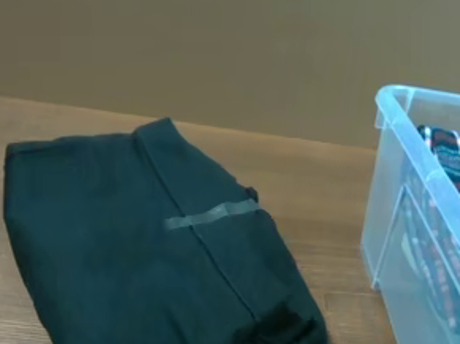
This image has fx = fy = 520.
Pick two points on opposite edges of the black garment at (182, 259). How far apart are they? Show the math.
Physical size: about 16.5 cm
Edges: (25, 285), (282, 243)
Apparent size = sqrt((282 - 25)^2 + (285 - 243)^2) = 260 px
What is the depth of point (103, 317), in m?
0.28
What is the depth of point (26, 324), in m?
0.32
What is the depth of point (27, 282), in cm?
32.1
